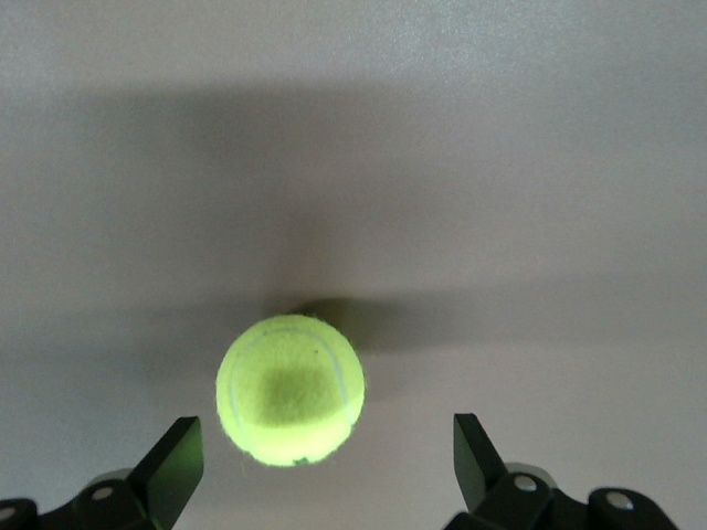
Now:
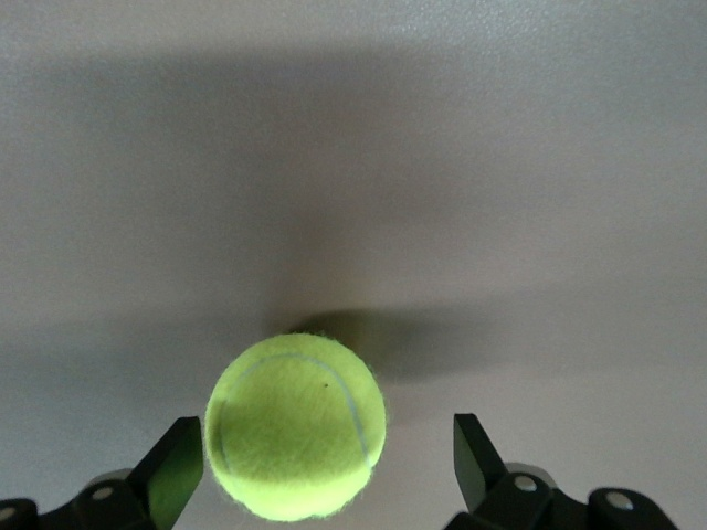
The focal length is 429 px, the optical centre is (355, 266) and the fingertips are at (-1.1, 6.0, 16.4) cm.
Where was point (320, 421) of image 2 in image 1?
[311, 378]
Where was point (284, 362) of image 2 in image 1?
[283, 334]
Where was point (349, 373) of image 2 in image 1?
[335, 345]
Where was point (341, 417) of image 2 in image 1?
[329, 376]
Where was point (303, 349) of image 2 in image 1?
[298, 325]
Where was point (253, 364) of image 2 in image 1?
[258, 336]
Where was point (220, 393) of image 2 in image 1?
[230, 359]
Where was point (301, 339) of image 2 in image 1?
[296, 318]
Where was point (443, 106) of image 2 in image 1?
[429, 131]
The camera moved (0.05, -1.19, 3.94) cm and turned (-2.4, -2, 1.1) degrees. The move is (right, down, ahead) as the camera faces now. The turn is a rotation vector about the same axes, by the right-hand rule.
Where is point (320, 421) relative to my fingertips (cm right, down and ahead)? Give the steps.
In image 1: (311, 378)
Lens distortion: small
Without the rotation = (311, 378) rotated by (2.4, 2, -1.1) degrees = (328, 359)
Shift in y = 359 − 421 = -62 px
Pixels from centre = 359 − 266 = 93 px
Depth = (focal length × move down − pixels from centre × move ahead) / shift = (429 × (-1.19) − 93 × 3.94) / (-62) = (-510.51 − 366.42) / (-62) = -876.93 / (-62) = 14.1 cm
Right of the camera = (x − centre x) × depth / focal length = (320 − 355) × 14.1 / 429 = -1.2 cm
Down from the camera = (y − centre y) × depth / focal length = (421 − 266) × 14.1 / 429 = 5.1 cm
Offset = (right, down, depth) − fingertips = (-1.2, 5.1, 14.1) − (-1.1, 6.0, 16.4) = (-0.1, -0.9, -2.3) cm
If I closed now, would that point be between the fingertips? maybe
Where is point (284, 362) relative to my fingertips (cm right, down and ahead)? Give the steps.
In image 1: (283, 334)
Lens distortion: small
Without the rotation = (283, 334) rotated by (2.4, 2, -1.1) degrees = (300, 317)
Shift in y = 317 − 362 = -45 px
Pixels from centre = 317 − 266 = 51 px
Depth = (focal length × move down − pixels from centre × move ahead) / shift = (429 × (-1.19) − 51 × 3.94) / (-45) = (-510.51 − 200.94) / (-45) = -711.45 / (-45) = 15.8 cm
Right of the camera = (x − centre x) × depth / focal length = (284 − 355) × 15.8 / 429 = -2.6 cm
Down from the camera = (y − centre y) × depth / focal length = (362 − 266) × 15.8 / 429 = 3.5 cm
Offset = (right, down, depth) − fingertips = (-2.6, 3.5, 15.8) − (-1.1, 6.0, 16.4) = (-1.5, -2.5, -0.6) cm
If I closed now, would that point be between the fingertips? no
